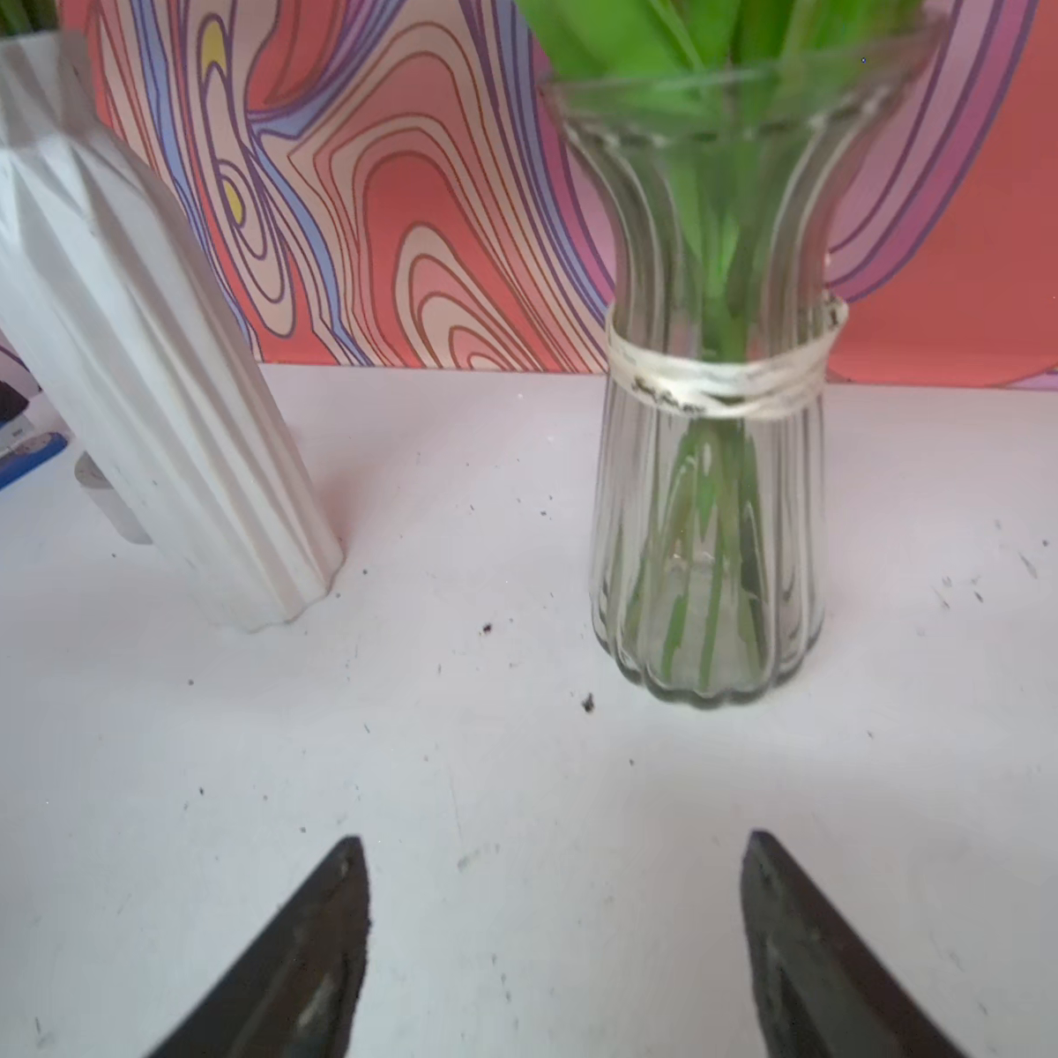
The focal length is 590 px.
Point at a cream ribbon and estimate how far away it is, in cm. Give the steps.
Location: (768, 387)
Edge pixels: (618, 383), (828, 355)
Size in the image = √((828 − 618)² + (383 − 355)²) = 212 px
True size ≈ 6.4 cm
Depth = focal length × true size / size in the image = 590 × 6.4 / 212 = 17.8 cm
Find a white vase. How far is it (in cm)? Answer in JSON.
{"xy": [80, 258], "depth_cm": 20.8}
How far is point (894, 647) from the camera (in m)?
0.272
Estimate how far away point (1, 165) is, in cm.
19.1
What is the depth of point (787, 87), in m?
0.122
